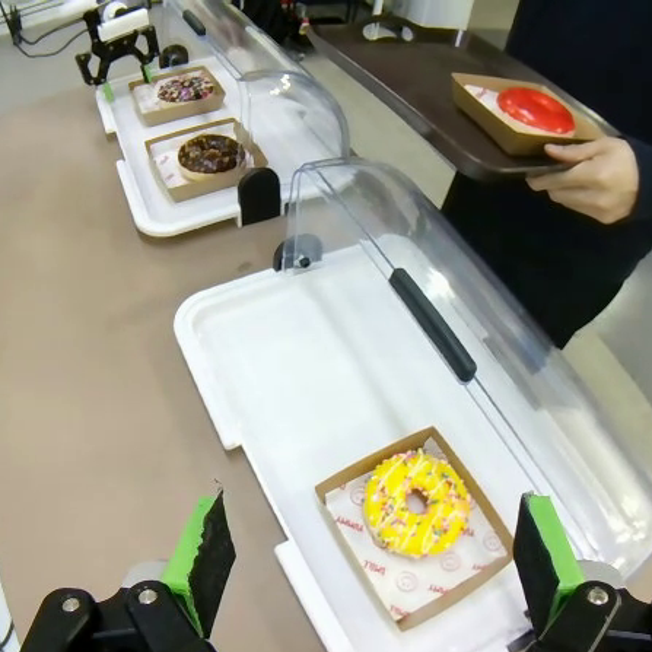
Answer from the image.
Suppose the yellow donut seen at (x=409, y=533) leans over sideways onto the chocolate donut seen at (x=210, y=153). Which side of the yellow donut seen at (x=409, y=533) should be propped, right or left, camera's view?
left
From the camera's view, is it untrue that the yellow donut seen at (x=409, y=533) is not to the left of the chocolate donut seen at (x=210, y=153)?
no
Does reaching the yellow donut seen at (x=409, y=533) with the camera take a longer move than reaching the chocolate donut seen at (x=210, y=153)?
no
